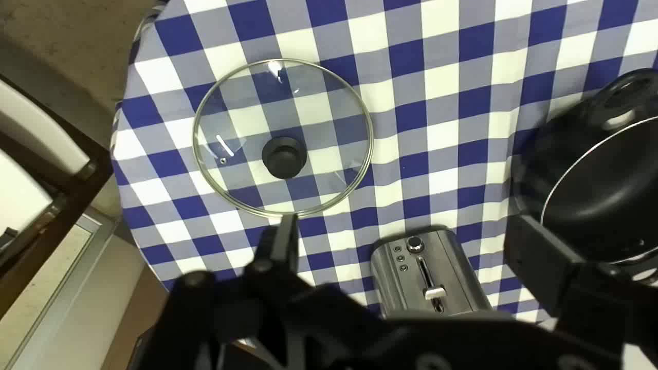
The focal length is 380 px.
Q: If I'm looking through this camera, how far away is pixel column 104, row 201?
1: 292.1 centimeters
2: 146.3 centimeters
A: 2
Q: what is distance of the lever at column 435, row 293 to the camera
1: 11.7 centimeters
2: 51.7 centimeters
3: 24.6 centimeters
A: 2
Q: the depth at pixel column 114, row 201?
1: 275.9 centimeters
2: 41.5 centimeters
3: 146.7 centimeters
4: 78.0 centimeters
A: 3
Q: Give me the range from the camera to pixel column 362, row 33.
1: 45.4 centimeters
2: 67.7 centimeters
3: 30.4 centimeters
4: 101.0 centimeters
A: 1
